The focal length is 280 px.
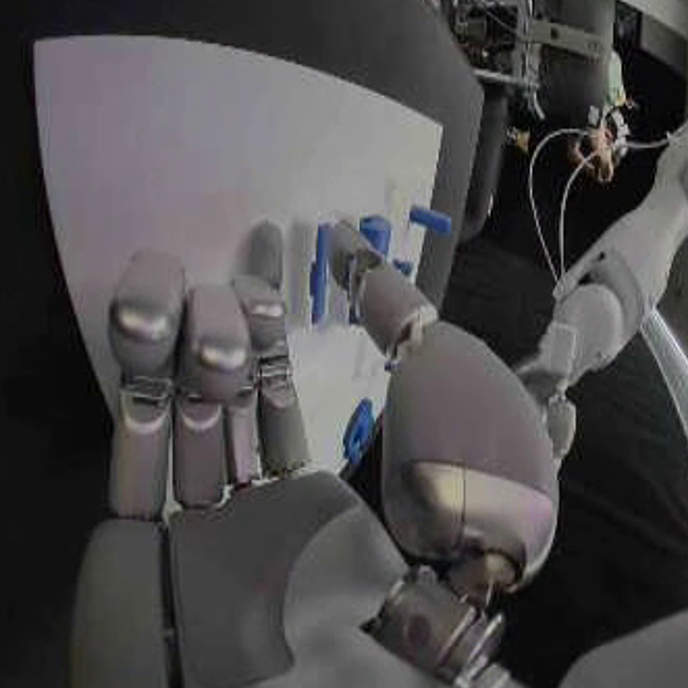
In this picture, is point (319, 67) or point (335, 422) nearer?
point (319, 67)

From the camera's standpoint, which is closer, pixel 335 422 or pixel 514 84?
pixel 335 422

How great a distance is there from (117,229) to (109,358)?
0.038 metres

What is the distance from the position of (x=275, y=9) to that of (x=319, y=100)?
43 mm

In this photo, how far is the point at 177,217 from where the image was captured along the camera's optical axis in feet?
0.271

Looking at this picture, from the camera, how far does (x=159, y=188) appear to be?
7.3 cm

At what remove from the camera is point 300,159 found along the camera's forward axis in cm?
12.2

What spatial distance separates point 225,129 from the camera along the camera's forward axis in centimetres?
8.5

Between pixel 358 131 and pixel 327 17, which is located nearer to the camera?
pixel 327 17

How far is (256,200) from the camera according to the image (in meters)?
0.110

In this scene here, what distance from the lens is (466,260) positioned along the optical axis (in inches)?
89.18

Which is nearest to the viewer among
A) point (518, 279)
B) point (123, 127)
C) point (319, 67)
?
point (123, 127)

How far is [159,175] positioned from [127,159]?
0.48 inches

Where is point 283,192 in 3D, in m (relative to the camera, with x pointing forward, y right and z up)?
(0.121, -0.028, 0.057)

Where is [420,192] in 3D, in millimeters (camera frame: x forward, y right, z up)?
(289, 89, 134)

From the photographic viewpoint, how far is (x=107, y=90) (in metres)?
0.046

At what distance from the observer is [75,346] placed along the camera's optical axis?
6.8cm

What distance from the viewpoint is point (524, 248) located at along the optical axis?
8.527ft

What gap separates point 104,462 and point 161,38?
13.6cm

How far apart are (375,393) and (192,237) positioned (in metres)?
0.341

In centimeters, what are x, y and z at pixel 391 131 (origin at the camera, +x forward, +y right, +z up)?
(18.6, 3.9, 12.7)

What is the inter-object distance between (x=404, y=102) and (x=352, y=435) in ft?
0.962

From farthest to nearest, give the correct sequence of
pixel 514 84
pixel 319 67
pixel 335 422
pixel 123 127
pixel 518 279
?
1. pixel 518 279
2. pixel 514 84
3. pixel 335 422
4. pixel 319 67
5. pixel 123 127
